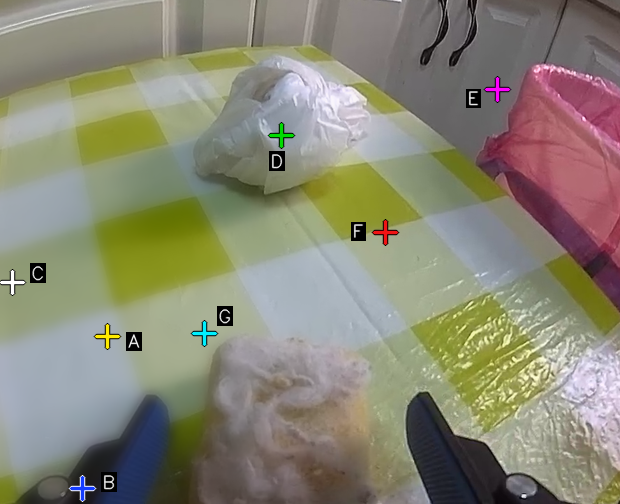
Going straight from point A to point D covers 11.5 cm.
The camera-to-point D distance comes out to 19.1 cm.
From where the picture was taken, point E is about 70.2 cm away.
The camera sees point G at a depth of 16.6 cm.
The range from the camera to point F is 22.7 cm.
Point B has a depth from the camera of 6.9 cm.
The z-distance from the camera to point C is 16.7 cm.
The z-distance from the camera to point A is 15.7 cm.
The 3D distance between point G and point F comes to 11.1 cm.
